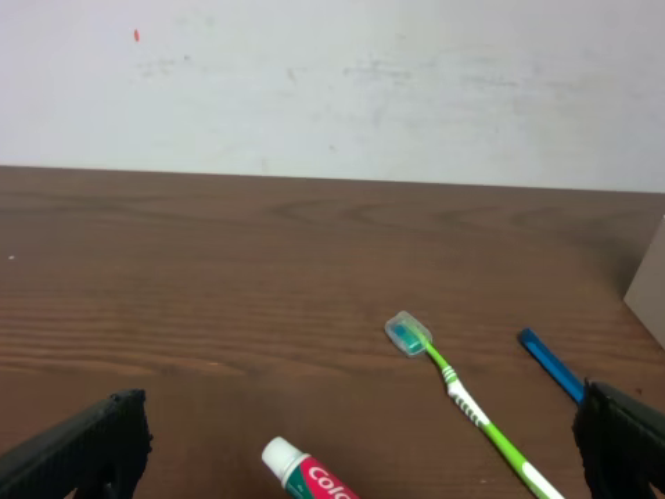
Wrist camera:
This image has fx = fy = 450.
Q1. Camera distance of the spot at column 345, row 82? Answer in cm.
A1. The depth is 54.3 centimeters.

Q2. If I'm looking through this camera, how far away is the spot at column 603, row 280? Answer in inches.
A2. 17.3 inches from the camera.

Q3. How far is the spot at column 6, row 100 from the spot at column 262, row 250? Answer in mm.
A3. Looks like 380 millimeters.

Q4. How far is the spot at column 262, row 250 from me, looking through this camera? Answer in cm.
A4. Around 45.6 centimeters.

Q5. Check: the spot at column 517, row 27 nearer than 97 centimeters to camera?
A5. Yes

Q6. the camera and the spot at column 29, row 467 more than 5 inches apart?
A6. No

